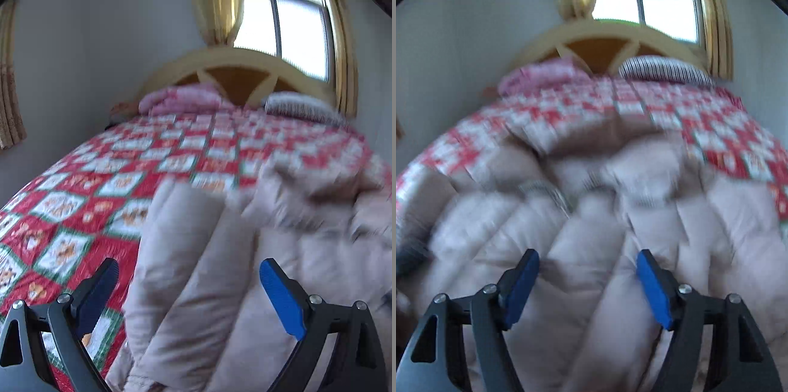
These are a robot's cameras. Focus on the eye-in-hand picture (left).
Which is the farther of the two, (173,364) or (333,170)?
(333,170)

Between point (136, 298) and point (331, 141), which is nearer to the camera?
point (136, 298)

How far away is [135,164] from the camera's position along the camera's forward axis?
0.435 metres

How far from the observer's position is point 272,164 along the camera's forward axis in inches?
9.33

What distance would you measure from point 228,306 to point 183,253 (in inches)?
2.20

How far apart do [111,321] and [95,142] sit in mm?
745

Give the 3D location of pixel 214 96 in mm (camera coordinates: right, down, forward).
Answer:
(117, -614, 1029)

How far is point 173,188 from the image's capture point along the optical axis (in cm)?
19.4

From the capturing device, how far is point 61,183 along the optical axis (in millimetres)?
382

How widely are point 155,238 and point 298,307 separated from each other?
0.411ft

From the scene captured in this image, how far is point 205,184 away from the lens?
33.3cm

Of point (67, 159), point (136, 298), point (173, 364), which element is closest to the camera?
point (173, 364)

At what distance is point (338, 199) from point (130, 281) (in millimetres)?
329

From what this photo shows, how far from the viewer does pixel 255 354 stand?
0.082m

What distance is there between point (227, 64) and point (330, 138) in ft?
3.204

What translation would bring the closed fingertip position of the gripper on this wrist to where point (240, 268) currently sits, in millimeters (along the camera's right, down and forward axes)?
(44, 18, 19)

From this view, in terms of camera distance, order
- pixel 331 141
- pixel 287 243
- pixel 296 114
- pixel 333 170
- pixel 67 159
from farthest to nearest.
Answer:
pixel 296 114
pixel 331 141
pixel 67 159
pixel 333 170
pixel 287 243

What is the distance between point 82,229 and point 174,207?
0.582ft

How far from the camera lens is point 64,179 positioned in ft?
1.300

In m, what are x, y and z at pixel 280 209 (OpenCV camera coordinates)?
(0.093, 0.014, 0.190)

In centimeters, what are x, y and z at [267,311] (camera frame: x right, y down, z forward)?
(5.5, 8.5, 11.3)

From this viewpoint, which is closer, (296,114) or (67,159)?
(67,159)

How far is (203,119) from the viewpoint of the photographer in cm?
85.7

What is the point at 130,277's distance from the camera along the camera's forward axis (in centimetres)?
18.1

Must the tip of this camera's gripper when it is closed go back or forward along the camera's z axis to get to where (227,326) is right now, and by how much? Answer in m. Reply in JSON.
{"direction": "back", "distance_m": 0.024}

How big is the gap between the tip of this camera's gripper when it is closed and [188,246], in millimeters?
23

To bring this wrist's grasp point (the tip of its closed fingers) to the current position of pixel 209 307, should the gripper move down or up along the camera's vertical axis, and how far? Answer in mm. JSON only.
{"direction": "down", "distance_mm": 38}
